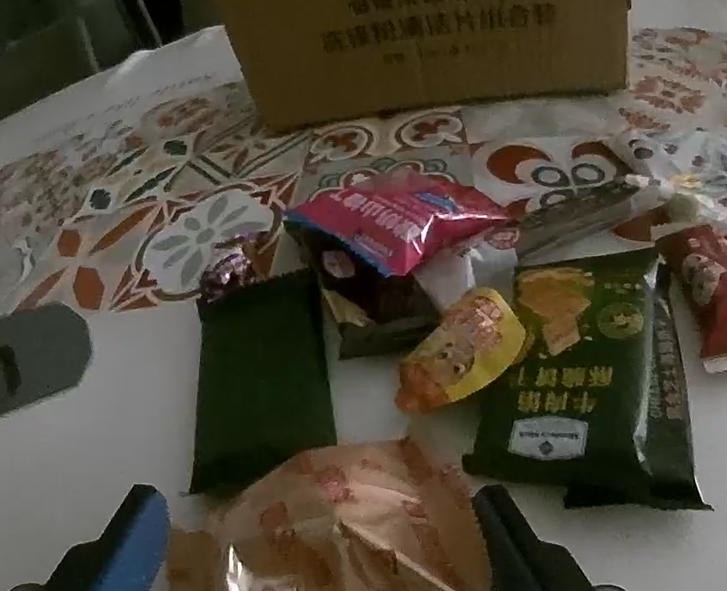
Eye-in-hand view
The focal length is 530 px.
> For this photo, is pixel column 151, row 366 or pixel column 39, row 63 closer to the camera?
pixel column 151, row 366
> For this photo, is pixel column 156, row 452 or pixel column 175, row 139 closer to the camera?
pixel column 156, row 452
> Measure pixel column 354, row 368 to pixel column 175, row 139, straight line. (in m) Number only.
0.286
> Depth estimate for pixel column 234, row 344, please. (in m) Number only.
0.192
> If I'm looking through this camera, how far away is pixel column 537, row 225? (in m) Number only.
0.188
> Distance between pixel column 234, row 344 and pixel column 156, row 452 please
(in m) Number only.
0.050
